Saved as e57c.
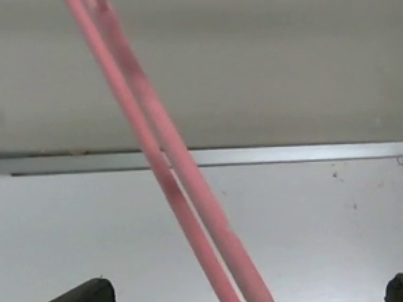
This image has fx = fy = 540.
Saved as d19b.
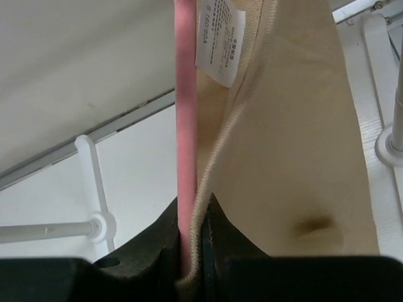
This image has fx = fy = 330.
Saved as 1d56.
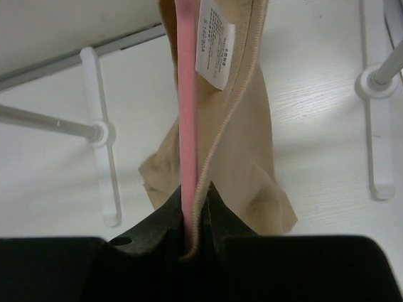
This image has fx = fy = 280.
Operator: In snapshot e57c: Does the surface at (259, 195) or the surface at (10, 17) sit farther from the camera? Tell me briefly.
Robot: My answer is the surface at (259, 195).
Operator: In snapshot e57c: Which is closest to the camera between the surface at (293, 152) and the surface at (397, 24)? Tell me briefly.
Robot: It looks like the surface at (397, 24) is nearer.
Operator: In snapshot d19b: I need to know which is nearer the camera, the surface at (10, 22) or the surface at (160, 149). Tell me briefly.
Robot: That would be the surface at (10, 22).
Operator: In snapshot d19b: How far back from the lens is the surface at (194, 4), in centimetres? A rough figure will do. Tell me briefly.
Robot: I'd estimate 10cm.
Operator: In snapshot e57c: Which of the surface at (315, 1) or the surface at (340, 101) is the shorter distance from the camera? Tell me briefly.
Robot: The nearer one is the surface at (315, 1).
